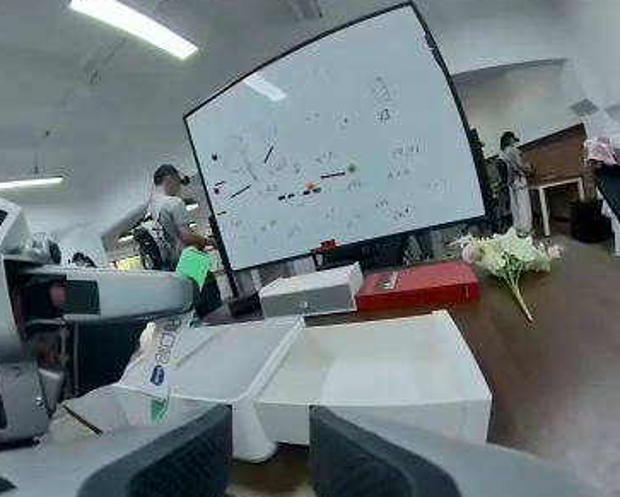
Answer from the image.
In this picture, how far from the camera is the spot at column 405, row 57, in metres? 0.882 metres from the camera.
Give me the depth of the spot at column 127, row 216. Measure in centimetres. The depth is 395.1 centimetres.
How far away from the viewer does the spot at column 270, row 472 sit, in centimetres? Roughly 19.3 centimetres.
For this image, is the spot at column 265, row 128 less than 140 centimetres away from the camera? yep
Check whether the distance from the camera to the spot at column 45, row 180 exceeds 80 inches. yep
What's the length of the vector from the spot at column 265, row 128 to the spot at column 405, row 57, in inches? My estimate is 25.3 inches.
